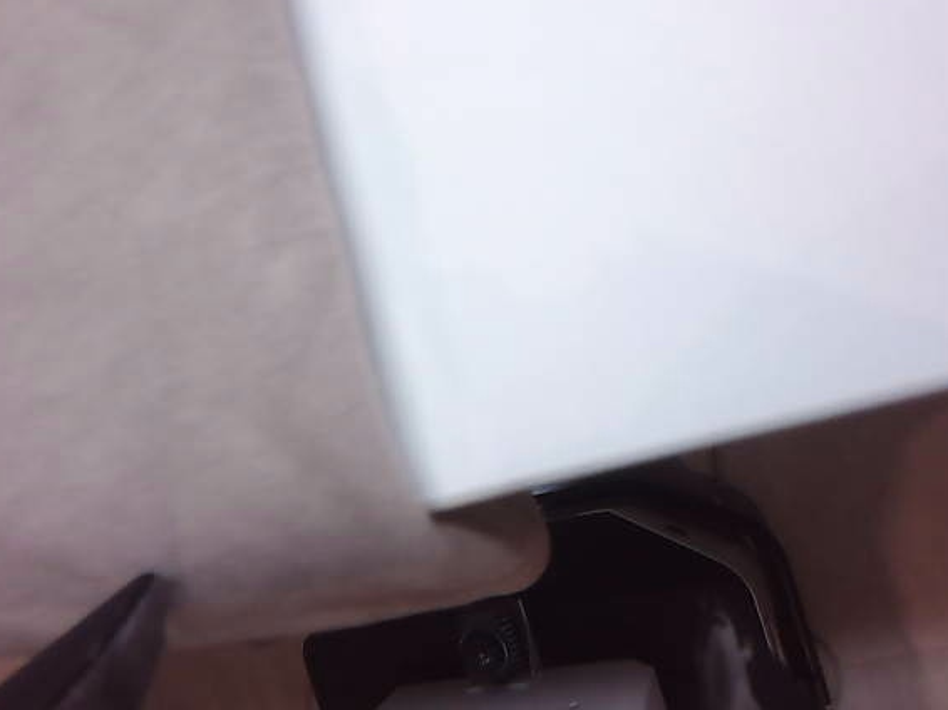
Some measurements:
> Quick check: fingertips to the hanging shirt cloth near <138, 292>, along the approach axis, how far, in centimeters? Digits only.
2.6
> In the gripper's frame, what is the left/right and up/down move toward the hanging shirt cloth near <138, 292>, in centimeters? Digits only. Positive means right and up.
[-4.0, 2.9]
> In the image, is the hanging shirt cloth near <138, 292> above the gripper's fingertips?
yes
